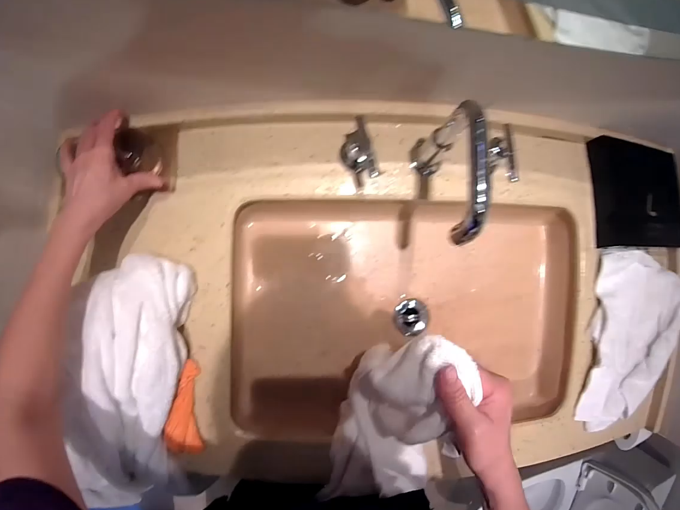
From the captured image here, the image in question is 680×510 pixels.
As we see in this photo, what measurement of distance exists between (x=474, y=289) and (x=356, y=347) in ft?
0.778

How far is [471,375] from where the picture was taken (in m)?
0.308

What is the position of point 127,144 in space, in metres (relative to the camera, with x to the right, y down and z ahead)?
(-0.297, -0.161, 0.447)

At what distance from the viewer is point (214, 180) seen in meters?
0.510

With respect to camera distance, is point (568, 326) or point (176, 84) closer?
point (176, 84)

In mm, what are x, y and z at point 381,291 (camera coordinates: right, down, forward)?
(72, 62, 625)

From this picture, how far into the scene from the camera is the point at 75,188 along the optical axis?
0.341 metres

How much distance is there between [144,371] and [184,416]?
12.3cm

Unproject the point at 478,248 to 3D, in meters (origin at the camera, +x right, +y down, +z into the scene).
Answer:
(0.253, -0.010, 0.640)

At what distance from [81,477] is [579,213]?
88.6cm

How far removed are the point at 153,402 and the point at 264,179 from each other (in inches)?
13.32

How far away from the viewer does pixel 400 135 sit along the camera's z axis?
20.49 inches

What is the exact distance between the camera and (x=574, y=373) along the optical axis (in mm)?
535

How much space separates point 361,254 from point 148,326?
36.4 cm

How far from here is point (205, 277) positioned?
49.9 cm

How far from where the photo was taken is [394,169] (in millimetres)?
528

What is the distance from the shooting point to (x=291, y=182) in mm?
512

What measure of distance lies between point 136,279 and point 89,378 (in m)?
0.140

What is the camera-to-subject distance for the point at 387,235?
0.626 m
